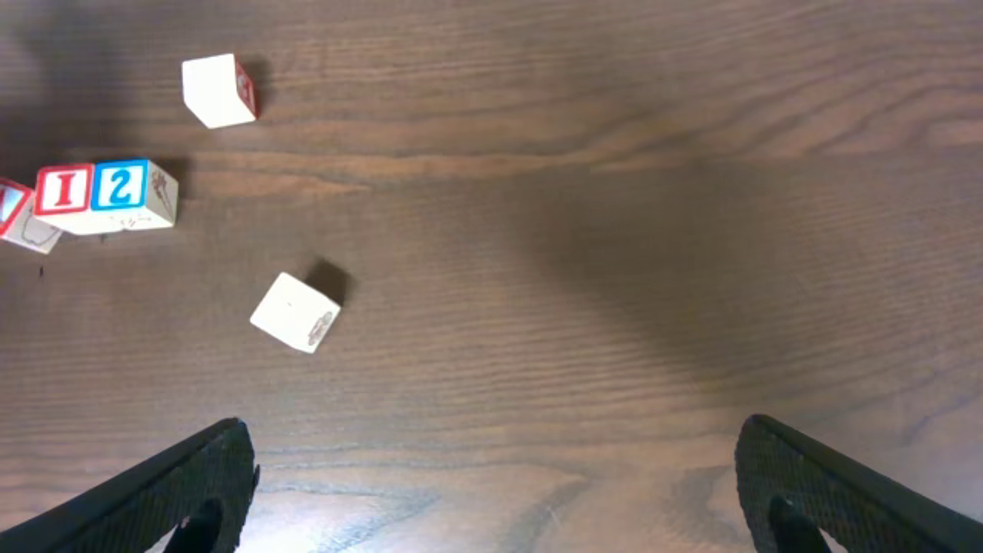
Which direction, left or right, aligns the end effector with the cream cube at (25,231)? Left
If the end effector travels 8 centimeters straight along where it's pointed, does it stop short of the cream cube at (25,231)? Yes
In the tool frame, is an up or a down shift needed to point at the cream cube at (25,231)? Down
